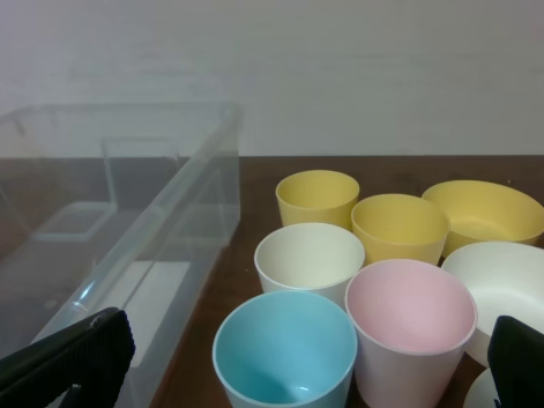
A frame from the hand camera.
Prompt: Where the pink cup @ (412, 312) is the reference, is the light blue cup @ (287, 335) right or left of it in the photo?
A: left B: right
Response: A

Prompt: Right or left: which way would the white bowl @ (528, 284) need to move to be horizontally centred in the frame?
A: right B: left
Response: B

